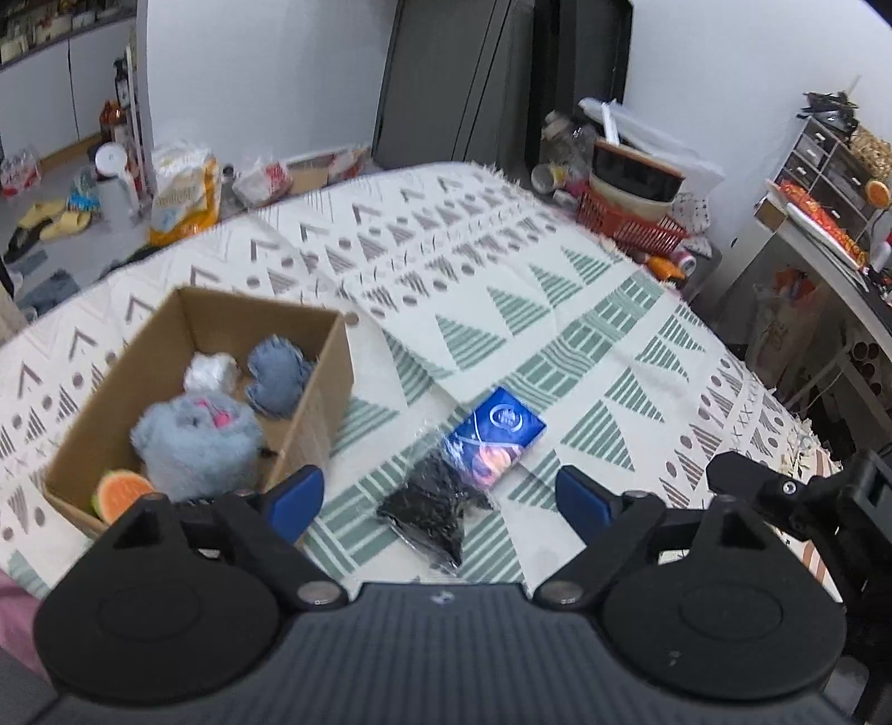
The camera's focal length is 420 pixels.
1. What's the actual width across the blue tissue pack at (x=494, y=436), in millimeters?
50 millimeters.
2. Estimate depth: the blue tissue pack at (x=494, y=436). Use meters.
0.309 meters.
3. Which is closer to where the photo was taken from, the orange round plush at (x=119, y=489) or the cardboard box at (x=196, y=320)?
The orange round plush.
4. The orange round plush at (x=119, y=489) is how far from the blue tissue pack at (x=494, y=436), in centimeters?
27.7 centimeters.
